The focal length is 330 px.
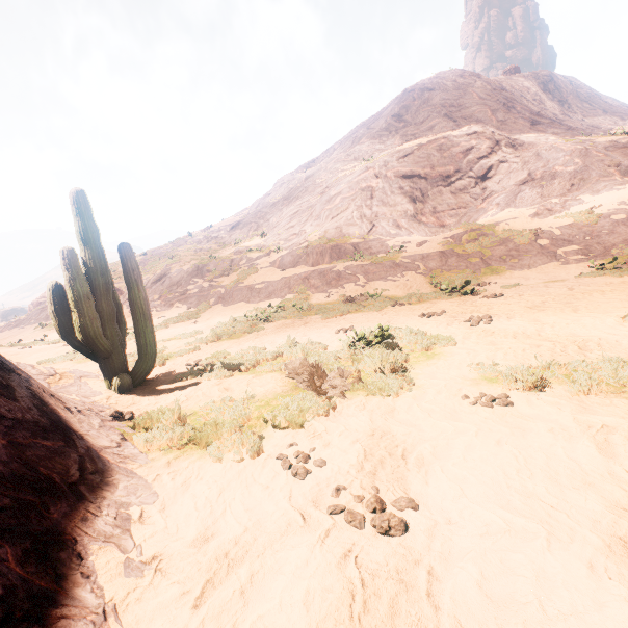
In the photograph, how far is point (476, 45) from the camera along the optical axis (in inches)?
2873

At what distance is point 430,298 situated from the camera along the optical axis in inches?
500

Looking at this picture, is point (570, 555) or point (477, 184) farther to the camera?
point (477, 184)

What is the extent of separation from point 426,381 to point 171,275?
26.5 meters

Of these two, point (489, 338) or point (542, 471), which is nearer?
point (542, 471)

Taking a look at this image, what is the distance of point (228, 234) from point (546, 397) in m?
37.9

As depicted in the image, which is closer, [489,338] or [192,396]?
[192,396]

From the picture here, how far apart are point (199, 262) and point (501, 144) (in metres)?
24.3

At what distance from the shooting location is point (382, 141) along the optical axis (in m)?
36.6

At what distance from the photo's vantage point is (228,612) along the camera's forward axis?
197 centimetres

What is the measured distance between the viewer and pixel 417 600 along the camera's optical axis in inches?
70.6

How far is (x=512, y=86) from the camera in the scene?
2033 inches

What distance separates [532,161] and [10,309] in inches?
3470

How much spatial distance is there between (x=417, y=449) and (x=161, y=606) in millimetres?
2376

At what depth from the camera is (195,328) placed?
1542cm

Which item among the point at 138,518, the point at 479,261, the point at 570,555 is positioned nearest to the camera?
the point at 570,555

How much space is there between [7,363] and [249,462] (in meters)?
3.21

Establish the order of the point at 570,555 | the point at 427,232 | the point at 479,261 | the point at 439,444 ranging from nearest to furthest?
1. the point at 570,555
2. the point at 439,444
3. the point at 479,261
4. the point at 427,232

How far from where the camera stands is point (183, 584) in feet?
7.10

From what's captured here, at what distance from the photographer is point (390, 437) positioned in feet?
11.8

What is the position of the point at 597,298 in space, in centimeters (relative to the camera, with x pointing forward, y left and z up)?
(860, -720, 38)

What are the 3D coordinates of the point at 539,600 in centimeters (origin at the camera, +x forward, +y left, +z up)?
(174, -117, -149)

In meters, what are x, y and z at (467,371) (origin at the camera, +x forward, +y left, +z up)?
(5.24, -2.39, -0.90)
